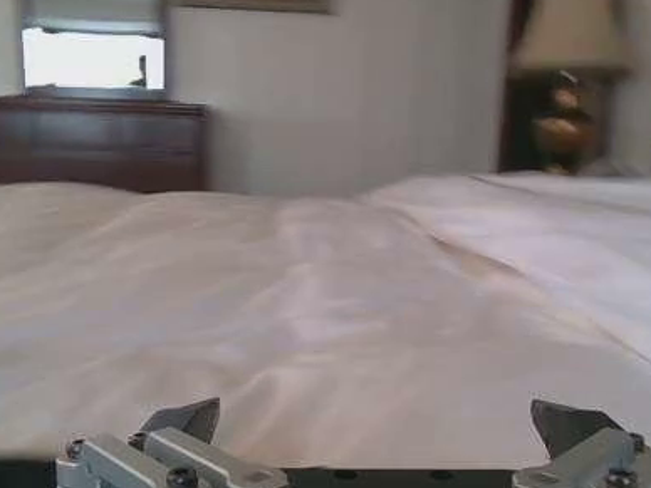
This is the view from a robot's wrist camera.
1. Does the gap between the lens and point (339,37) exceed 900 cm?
no
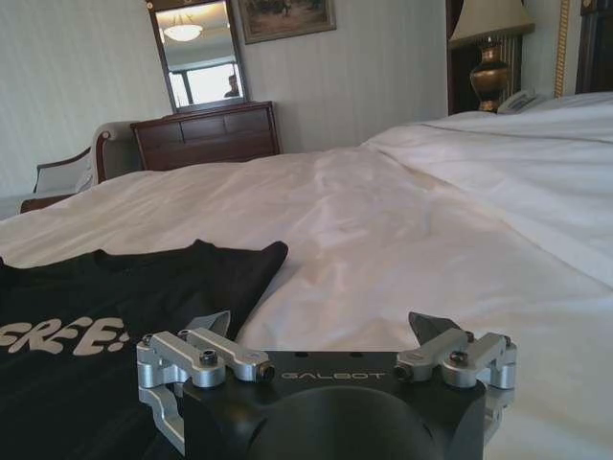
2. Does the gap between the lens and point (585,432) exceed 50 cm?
no
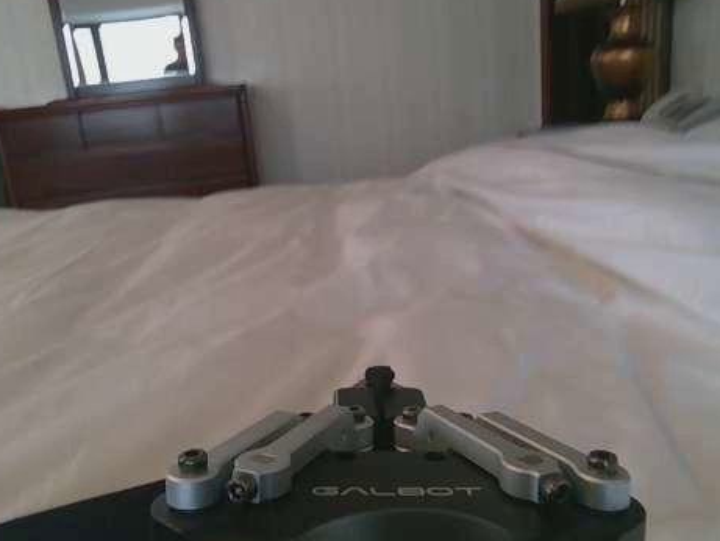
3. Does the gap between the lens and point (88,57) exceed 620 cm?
no
